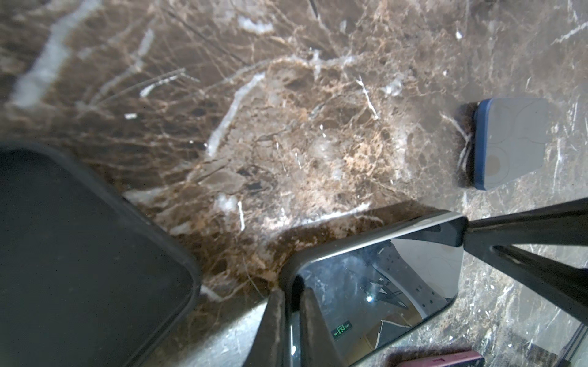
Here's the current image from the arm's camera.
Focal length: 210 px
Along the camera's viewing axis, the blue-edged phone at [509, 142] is 18 cm out.
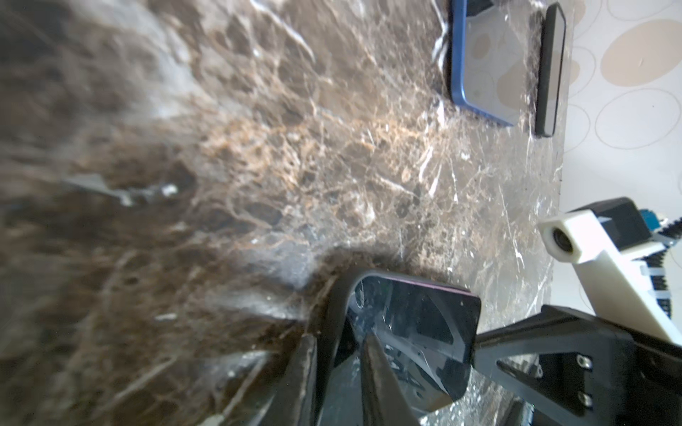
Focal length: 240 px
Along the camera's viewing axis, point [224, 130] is 7 cm out.
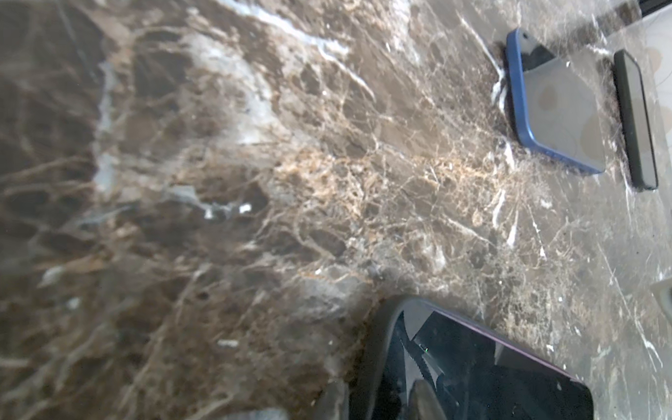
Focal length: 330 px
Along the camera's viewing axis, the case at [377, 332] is 10 cm out.
